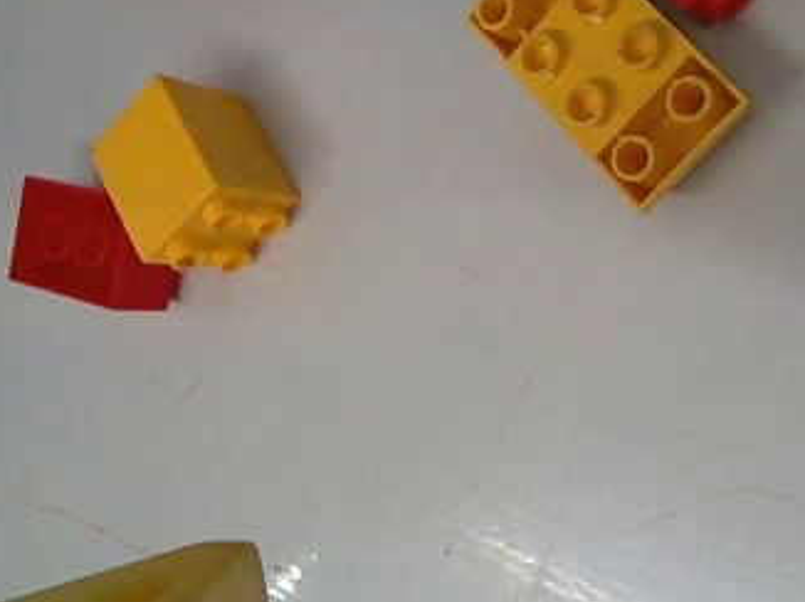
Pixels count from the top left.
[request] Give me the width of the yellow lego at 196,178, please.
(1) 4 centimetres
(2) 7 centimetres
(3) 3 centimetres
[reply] 1
